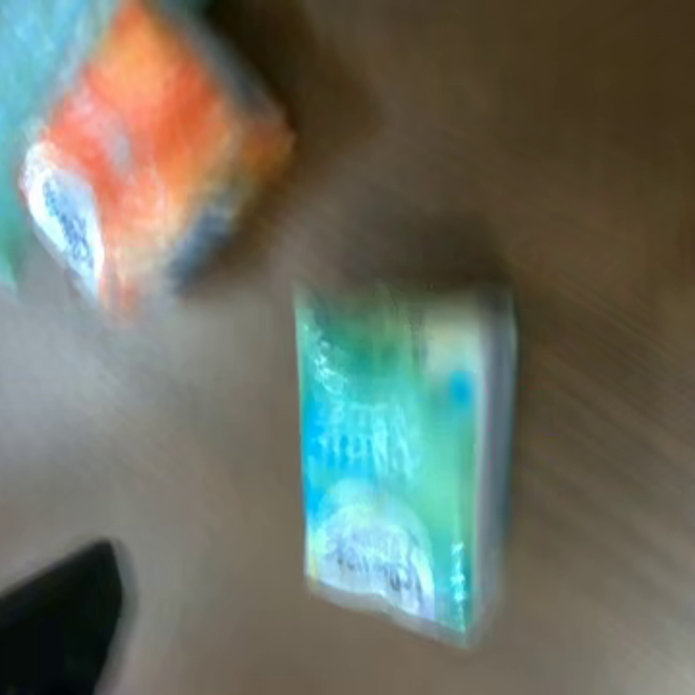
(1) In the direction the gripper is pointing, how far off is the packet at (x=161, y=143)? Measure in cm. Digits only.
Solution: 9
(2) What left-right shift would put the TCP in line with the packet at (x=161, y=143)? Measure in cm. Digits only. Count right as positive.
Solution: -7
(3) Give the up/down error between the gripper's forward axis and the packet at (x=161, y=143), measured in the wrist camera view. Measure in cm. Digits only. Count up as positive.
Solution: +5
